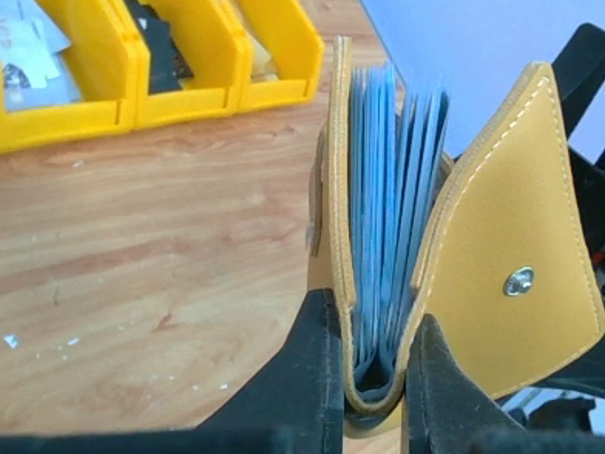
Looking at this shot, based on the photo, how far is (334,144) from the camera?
0.13 meters

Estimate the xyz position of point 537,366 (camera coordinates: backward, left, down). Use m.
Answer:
(-0.176, -0.065, 0.038)

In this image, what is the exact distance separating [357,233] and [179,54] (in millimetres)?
591

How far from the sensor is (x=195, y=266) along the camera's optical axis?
595 mm

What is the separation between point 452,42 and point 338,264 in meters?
0.93

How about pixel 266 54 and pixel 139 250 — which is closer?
pixel 139 250

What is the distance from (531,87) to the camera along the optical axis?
0.15 meters

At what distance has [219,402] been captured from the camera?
55.1 centimetres

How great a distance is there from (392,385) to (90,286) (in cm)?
44.3

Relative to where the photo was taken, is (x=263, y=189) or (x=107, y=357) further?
(x=263, y=189)

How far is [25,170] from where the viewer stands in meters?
0.54

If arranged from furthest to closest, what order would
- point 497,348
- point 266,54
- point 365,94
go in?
point 266,54, point 497,348, point 365,94

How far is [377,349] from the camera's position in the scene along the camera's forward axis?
0.13m

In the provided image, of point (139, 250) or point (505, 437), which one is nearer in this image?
point (505, 437)

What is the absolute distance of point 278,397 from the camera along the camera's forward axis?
92mm

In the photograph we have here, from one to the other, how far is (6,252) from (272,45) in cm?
38.4

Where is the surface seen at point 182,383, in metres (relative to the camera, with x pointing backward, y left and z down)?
(-0.538, 0.092, 0.123)

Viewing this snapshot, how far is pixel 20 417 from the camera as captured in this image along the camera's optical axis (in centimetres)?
45.8

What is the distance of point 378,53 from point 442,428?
0.93 meters

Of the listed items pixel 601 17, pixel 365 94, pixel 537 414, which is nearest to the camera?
pixel 365 94

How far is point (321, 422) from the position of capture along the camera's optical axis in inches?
3.29

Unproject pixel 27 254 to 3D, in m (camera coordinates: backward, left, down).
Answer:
(-0.510, 0.198, 0.020)

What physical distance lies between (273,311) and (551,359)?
18.20 inches
